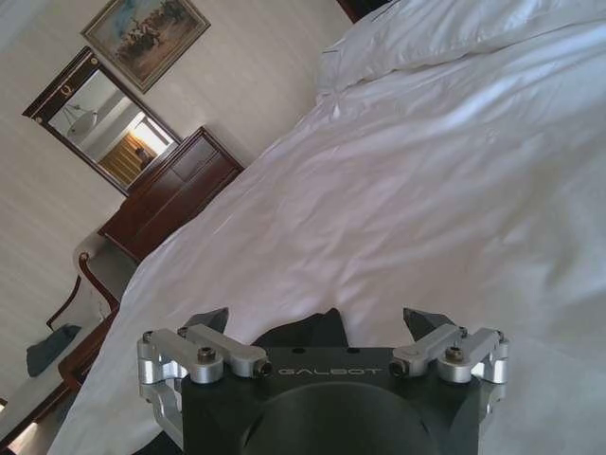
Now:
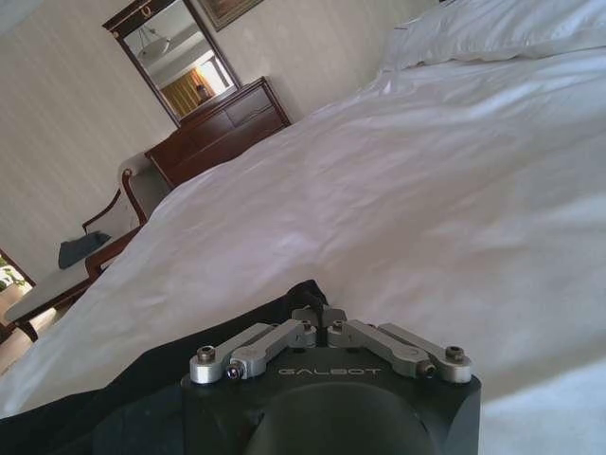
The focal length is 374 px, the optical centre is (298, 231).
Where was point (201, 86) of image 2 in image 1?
[140, 149]
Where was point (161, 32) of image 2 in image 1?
[86, 106]
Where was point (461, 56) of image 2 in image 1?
[404, 65]
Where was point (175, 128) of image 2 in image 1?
[124, 198]
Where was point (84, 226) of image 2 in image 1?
[49, 323]
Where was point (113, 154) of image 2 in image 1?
[63, 241]
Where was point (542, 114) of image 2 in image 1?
[536, 108]
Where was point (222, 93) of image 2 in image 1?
[164, 151]
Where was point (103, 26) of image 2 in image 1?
[23, 114]
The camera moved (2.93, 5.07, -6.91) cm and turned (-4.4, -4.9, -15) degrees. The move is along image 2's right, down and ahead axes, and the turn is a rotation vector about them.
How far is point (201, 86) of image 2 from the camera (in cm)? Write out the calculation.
Same point in image 1: (140, 149)
Lens distortion: small
With the camera's turn undone = (140, 149) rotated by (4.4, 4.9, 15) degrees = (203, 87)
Disparity in x = 203 - 201 = 2 px, too small to triangulate
Depth by eye ≈ 323.4 cm
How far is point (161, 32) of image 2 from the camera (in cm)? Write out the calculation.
Same point in image 1: (86, 106)
Lens distortion: small
With the camera's turn undone = (86, 106) rotated by (4.4, 4.9, 15) degrees = (162, 32)
Disparity in x = 162 - 161 = 1 px, too small to triangulate
Depth by eye ≈ 306.0 cm
